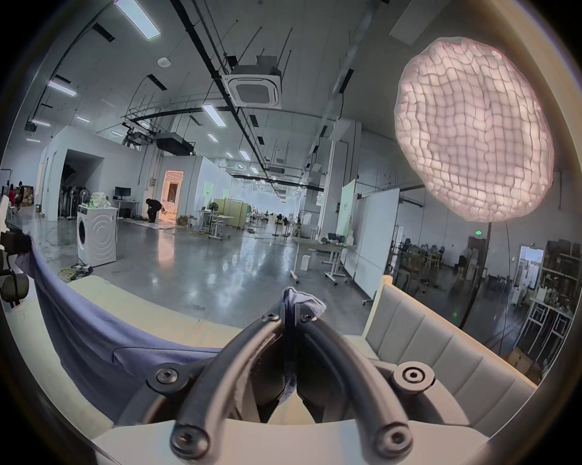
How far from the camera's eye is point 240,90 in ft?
7.764

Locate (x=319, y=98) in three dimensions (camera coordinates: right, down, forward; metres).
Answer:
(0.893, -4.262, 4.344)

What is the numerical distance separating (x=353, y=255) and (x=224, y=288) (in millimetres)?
2686

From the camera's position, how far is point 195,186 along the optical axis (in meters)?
6.065

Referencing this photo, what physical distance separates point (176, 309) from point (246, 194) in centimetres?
608.4

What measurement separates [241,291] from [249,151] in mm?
6632

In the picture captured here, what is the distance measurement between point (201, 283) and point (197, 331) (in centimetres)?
171.8

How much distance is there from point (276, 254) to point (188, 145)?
18.790ft

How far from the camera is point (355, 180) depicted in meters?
3.513

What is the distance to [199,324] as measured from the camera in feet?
2.439

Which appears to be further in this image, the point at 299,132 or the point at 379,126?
the point at 299,132

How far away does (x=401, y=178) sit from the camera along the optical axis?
276.46 inches

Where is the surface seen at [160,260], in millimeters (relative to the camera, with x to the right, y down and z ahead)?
(-2399, 515, 2541)

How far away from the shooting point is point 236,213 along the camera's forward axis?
6.635 metres

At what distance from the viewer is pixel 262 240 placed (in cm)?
618.2

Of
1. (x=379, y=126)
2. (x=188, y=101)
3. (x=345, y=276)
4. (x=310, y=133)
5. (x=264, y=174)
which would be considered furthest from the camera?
(x=264, y=174)

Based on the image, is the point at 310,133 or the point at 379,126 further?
the point at 310,133

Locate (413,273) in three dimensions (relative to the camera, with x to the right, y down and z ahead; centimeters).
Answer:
(298.0, 99.2, 346.4)

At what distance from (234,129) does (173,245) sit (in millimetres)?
5097

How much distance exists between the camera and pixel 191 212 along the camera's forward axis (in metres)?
6.135

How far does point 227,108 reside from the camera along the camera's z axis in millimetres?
3556

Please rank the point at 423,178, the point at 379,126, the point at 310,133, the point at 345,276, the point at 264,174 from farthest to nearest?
1. the point at 264,174
2. the point at 310,133
3. the point at 379,126
4. the point at 345,276
5. the point at 423,178
